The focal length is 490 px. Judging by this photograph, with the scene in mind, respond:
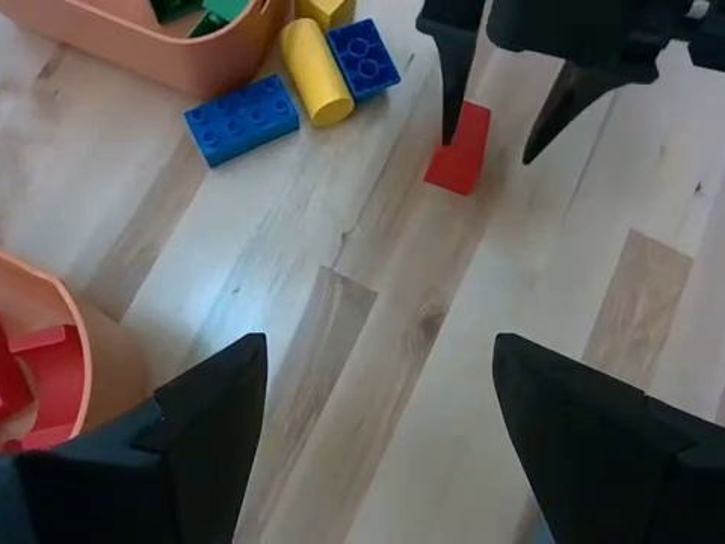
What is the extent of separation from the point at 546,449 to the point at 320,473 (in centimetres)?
21.6

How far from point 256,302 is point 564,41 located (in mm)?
206

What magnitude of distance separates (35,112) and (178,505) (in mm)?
334

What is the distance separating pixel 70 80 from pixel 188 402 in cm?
32.4

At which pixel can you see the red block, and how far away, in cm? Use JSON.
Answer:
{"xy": [459, 150], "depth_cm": 32.6}

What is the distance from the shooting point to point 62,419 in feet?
0.821

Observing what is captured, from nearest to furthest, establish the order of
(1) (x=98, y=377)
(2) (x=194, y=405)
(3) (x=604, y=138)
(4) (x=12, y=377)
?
(2) (x=194, y=405)
(1) (x=98, y=377)
(4) (x=12, y=377)
(3) (x=604, y=138)

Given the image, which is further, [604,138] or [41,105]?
[604,138]

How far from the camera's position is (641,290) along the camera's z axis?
0.323 metres

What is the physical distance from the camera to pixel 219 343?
28.6cm

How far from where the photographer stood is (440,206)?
32.0 centimetres

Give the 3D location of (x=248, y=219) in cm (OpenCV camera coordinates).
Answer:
(-7.2, -3.3, 30.4)

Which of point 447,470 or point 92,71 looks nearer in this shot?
point 447,470

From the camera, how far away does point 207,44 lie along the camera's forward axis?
0.801 feet

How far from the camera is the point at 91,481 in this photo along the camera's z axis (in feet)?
0.136

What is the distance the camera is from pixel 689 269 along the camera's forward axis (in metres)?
0.330

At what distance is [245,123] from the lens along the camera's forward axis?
0.971 feet

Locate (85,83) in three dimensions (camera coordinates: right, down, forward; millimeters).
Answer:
(-182, -123, 310)
